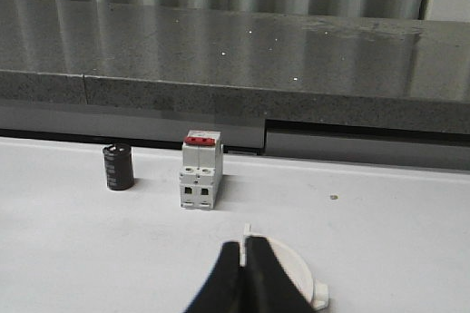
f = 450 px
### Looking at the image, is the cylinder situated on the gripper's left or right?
left

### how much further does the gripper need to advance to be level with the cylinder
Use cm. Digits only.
36.1

